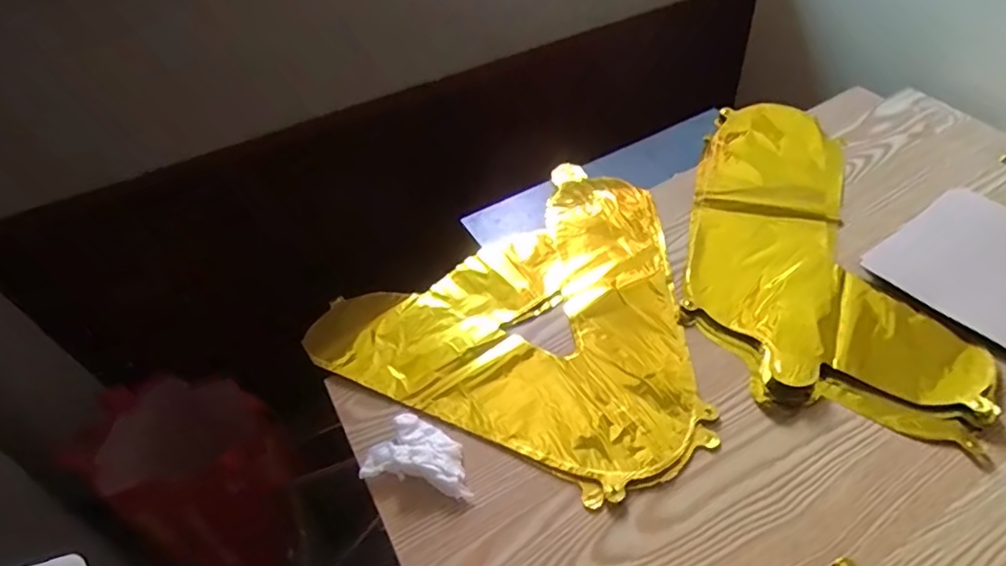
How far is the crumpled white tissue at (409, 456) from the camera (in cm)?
46.3
